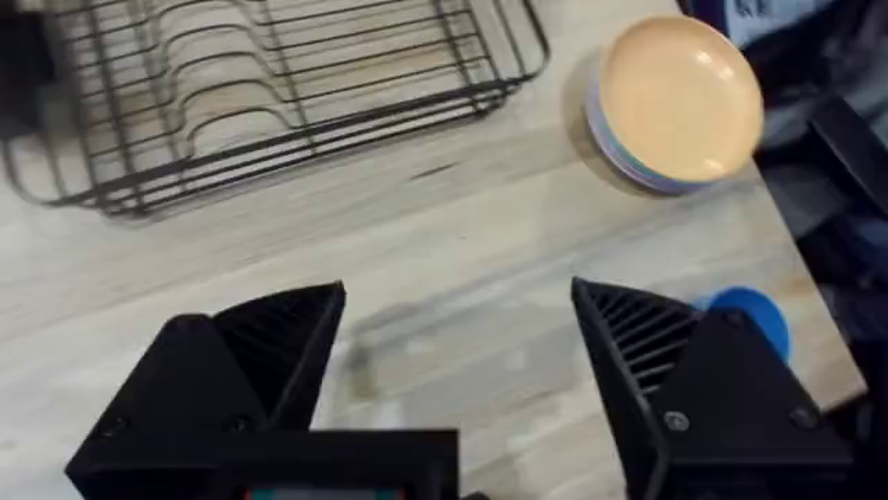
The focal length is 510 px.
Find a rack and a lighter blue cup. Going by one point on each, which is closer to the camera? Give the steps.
Rack: at (226, 89), depth ≈ 46.5 cm
Lighter blue cup: at (738, 297), depth ≈ 40.0 cm
Compare the depths: 40.0 < 46.5
Closer to the camera: lighter blue cup
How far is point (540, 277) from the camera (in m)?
0.48
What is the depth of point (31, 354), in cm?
39.0
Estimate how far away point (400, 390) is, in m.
0.43
